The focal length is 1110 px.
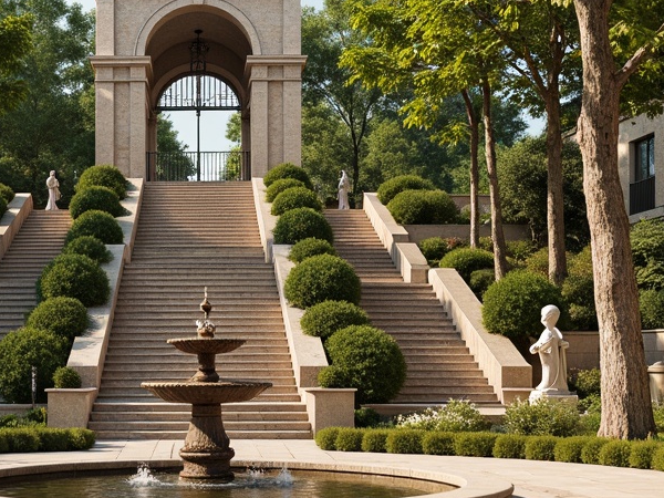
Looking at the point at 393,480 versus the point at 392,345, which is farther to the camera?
the point at 392,345

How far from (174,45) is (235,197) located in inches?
535

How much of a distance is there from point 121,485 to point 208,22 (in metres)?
33.2

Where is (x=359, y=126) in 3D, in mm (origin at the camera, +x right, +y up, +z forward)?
(1604, 7505, 68721)

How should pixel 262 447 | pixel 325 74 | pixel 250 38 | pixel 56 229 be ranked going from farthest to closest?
1. pixel 325 74
2. pixel 250 38
3. pixel 56 229
4. pixel 262 447

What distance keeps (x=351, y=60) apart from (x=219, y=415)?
15959 mm

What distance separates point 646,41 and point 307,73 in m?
40.4

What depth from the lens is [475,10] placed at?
26.6 meters

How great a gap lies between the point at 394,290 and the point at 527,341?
4178mm

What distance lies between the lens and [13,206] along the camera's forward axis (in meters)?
34.4

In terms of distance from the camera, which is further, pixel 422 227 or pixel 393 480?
pixel 422 227

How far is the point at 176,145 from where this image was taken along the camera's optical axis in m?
73.5

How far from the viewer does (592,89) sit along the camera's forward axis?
16.7m

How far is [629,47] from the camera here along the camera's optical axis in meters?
18.8

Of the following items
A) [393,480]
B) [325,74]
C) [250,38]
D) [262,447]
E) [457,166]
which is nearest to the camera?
[393,480]

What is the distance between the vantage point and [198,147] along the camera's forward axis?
4489 cm

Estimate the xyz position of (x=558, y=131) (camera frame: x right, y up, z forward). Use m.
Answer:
(5.21, 2.75, 26.68)

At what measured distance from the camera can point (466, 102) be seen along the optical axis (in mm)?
32881

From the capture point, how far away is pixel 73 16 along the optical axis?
199ft

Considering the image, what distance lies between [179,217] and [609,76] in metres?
20.1

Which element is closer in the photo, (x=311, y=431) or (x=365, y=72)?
(x=311, y=431)

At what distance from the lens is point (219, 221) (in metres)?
34.4

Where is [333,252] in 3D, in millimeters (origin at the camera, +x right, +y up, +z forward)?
(18, -94, 28122)
